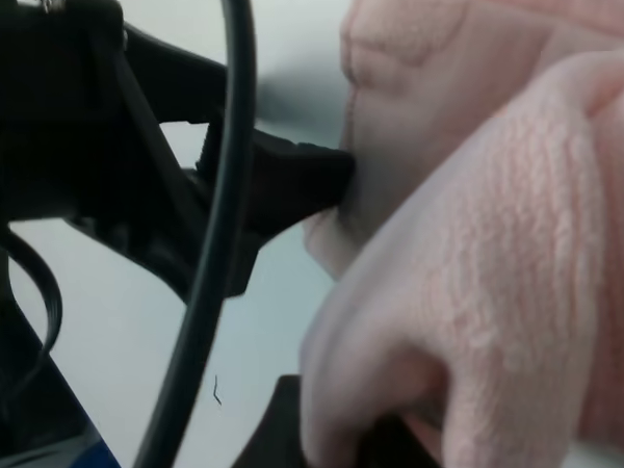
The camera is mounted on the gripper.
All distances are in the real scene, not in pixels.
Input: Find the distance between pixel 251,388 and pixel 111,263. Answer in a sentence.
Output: The 3D distance between pixel 251,388 and pixel 111,263 comes to 135mm.
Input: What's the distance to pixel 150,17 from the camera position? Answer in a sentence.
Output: Along the camera's viewing axis, pixel 150,17 is 306mm out.
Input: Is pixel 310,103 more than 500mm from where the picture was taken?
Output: no
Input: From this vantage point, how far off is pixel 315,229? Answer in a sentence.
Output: From the viewpoint of this photo, pixel 315,229 is 234mm away.
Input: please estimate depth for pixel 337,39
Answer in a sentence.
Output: In camera coordinates, pixel 337,39 has a depth of 225mm.
